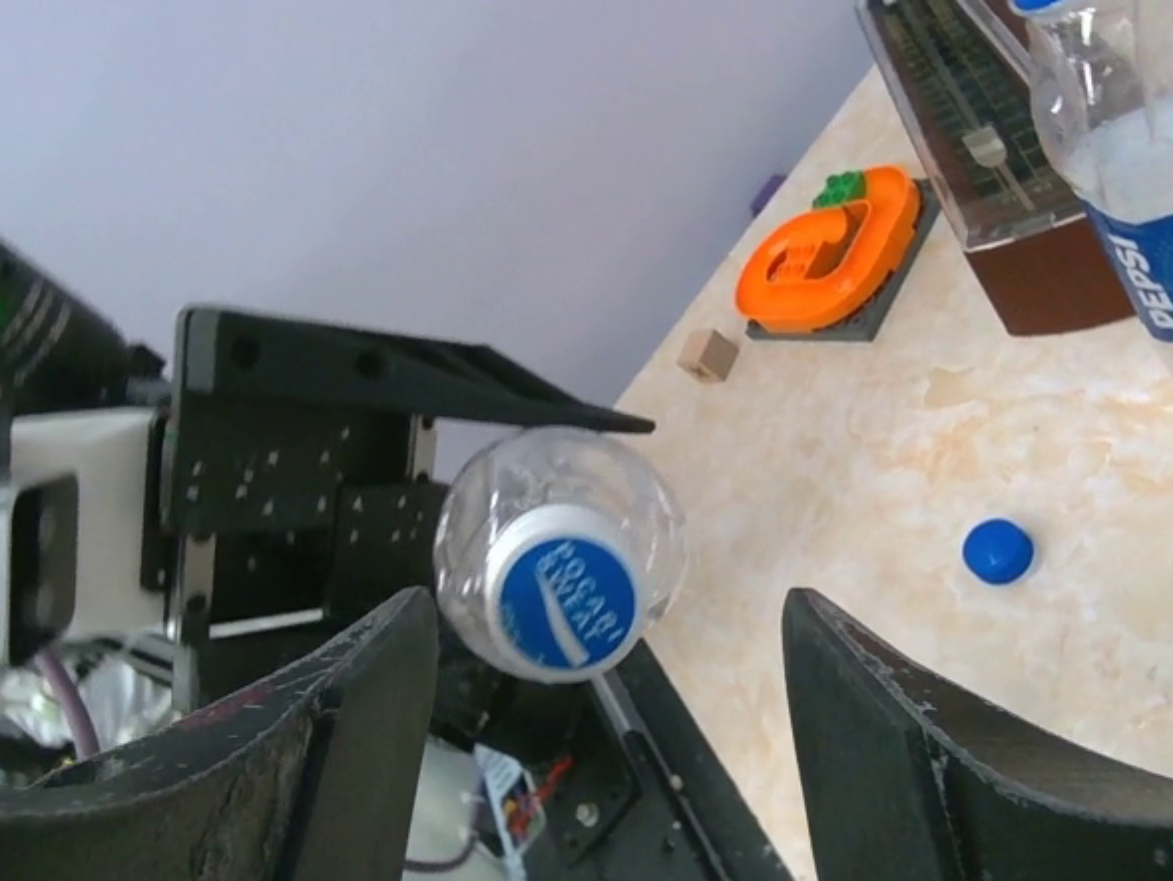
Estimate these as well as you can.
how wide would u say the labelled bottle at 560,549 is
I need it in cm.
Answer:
5.9 cm.
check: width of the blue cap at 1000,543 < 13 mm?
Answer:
No.
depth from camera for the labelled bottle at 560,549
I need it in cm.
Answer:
15.4 cm.
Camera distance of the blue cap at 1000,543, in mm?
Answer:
400 mm.
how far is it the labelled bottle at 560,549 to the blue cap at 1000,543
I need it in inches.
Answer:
12.1 in.
